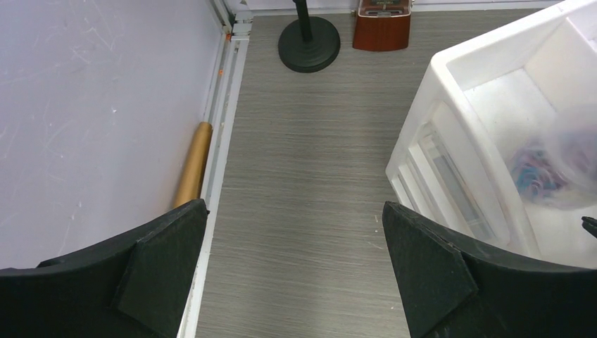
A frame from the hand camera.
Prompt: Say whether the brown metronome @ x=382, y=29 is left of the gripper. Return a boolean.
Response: False

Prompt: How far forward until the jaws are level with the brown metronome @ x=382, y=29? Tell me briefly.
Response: 39.5 cm ahead.

